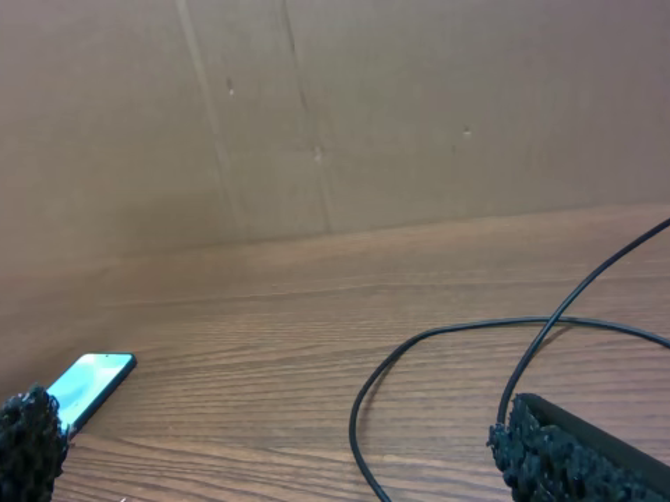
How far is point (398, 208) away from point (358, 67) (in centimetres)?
18.9

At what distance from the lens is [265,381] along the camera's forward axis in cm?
39.5

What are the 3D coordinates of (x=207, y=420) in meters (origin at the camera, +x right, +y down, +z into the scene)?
(-0.105, 0.139, 0.362)

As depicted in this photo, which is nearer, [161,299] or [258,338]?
[258,338]

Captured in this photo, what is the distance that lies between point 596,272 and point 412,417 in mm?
244

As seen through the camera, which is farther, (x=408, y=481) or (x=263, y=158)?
(x=263, y=158)

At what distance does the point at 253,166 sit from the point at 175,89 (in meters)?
0.152

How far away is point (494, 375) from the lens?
35.5 cm

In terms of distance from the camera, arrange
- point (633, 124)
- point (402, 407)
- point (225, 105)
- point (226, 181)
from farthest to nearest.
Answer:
1. point (226, 181)
2. point (225, 105)
3. point (633, 124)
4. point (402, 407)

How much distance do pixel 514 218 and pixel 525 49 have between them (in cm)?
19.5

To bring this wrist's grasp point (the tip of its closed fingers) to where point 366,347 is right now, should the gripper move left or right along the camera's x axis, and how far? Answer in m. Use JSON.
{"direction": "right", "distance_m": 0.037}

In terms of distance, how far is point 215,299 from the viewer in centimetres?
55.0

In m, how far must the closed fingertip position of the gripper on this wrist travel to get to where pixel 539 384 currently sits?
0.296

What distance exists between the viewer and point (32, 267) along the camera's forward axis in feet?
2.620

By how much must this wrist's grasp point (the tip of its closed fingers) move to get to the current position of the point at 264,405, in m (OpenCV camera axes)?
(-0.049, 0.092, 0.273)

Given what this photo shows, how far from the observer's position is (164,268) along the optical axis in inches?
26.36

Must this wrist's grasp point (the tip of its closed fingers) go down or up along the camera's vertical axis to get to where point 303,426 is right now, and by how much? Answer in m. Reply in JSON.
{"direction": "down", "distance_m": 0.098}

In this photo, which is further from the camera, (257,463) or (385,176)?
(385,176)

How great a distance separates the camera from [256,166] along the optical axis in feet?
2.100

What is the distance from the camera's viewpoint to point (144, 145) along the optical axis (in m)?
0.660

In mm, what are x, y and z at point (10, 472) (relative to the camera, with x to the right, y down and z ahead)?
(-55, 38, 72)

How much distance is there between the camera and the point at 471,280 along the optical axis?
0.479 meters

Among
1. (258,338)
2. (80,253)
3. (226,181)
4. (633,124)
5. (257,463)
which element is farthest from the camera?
(80,253)

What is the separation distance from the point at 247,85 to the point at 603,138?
432 millimetres

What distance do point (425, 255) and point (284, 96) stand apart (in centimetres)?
27.4

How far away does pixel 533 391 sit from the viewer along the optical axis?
0.334 metres

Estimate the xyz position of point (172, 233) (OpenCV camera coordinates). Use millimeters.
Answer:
(-266, -29, 716)
